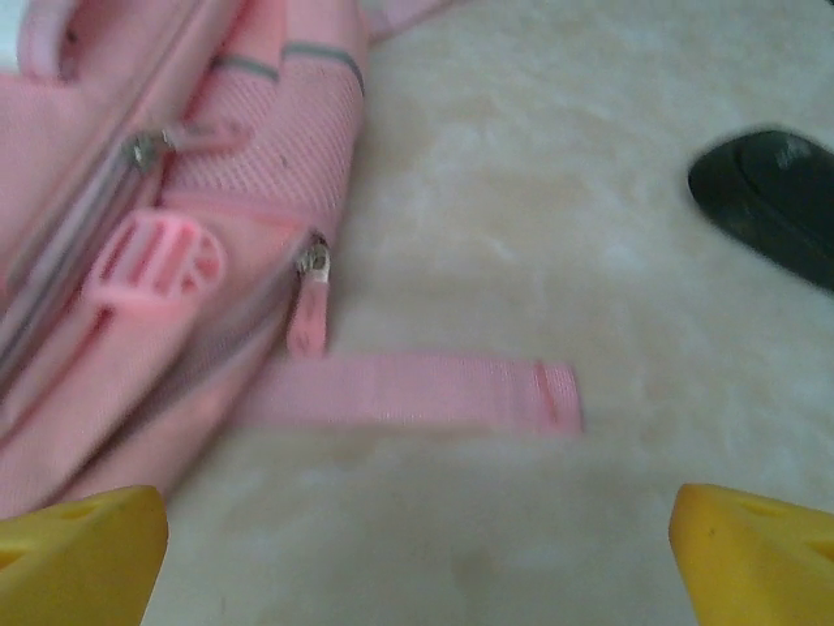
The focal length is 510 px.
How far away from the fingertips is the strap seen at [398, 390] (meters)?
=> About 0.086 meters.
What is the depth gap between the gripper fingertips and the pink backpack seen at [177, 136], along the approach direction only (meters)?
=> The pink backpack seen at [177, 136] is 0.115 meters ahead.
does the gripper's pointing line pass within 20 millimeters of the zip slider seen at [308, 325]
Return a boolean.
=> false
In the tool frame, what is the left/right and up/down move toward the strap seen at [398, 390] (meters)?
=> In the gripper's own frame, pointing the fingers straight at the strap seen at [398, 390] calls for a shift of 0.007 meters to the left and 0.028 meters down.
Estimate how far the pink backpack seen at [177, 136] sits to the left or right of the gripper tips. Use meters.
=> 0.082 meters to the left or so.
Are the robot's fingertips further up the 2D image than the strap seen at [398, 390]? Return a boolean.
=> False.
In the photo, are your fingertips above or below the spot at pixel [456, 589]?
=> The fingertips appear above the spot at pixel [456, 589] in the photo.
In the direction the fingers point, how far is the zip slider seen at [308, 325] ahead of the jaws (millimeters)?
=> Close to 96 millimeters.
